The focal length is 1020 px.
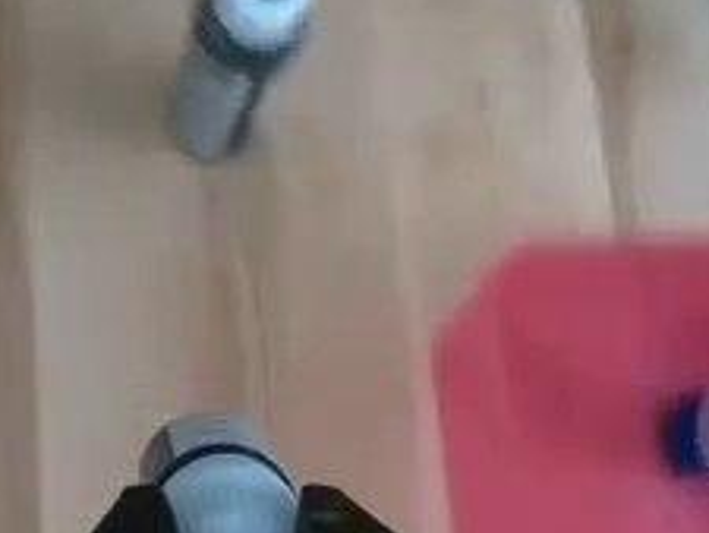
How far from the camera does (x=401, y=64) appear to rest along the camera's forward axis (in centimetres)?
41.6

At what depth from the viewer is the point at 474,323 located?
373mm

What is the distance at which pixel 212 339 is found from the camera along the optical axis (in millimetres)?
361

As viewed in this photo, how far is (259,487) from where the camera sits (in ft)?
0.342

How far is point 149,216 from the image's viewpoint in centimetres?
36.7

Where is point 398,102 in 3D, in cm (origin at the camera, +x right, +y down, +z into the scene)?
(1.5, -6.2, 41.1)

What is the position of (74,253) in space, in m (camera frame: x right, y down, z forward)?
(-0.100, -0.005, 0.355)

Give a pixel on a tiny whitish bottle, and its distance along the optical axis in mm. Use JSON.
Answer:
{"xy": [219, 503], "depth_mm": 102}

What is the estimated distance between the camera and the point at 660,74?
1.470 ft

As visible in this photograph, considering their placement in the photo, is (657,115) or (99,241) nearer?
(99,241)

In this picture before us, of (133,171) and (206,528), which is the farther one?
(133,171)

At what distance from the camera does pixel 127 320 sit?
0.354m

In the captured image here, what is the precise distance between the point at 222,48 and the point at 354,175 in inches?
3.87

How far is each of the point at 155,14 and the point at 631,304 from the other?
211 millimetres

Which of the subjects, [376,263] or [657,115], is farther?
[657,115]

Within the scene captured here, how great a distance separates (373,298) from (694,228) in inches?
5.28

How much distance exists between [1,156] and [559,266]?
0.639ft

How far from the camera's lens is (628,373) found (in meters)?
0.404
